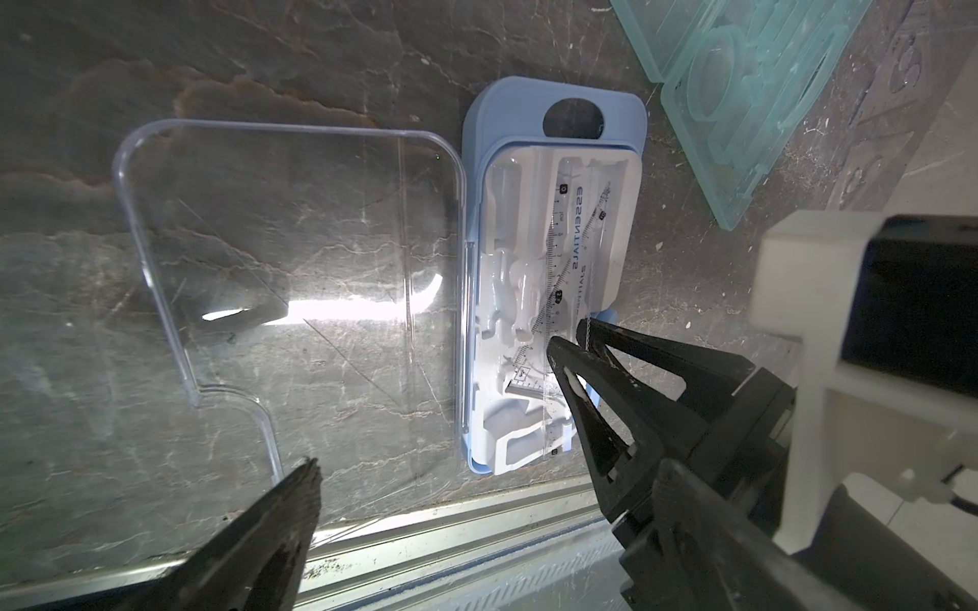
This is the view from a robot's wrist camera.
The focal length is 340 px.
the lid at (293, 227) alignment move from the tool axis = 7 cm to the left and 5 cm up
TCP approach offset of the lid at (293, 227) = 6 cm
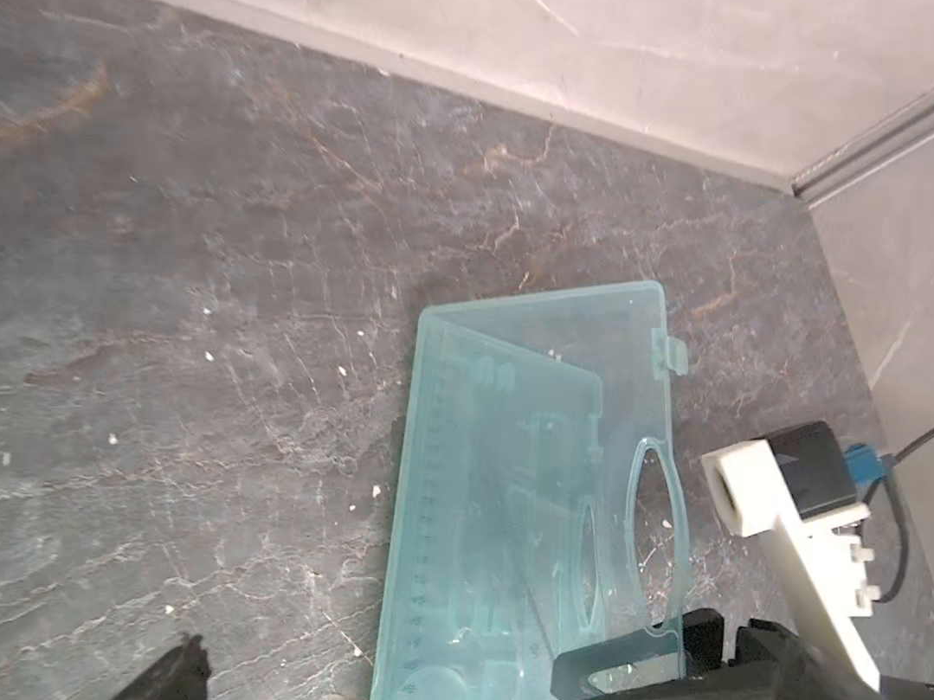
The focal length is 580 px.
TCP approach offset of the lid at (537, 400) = 29 cm
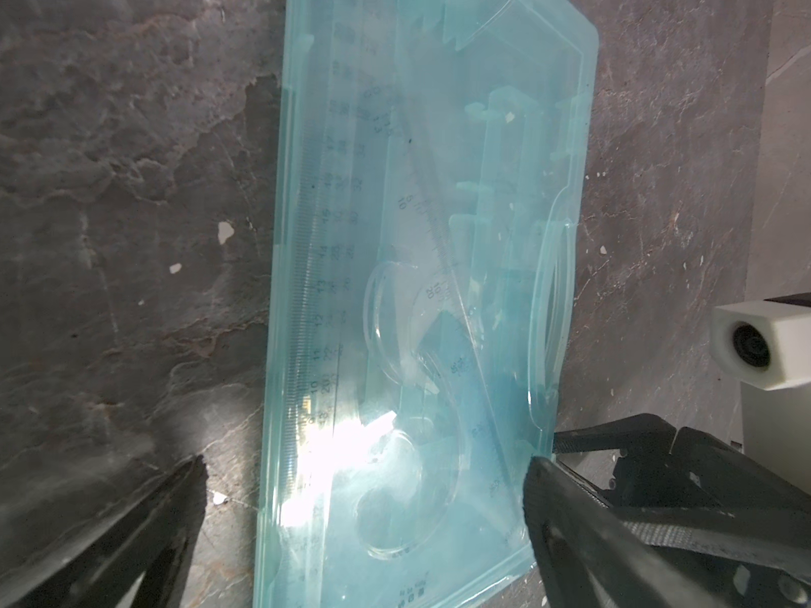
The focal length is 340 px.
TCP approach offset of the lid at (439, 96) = 9 cm
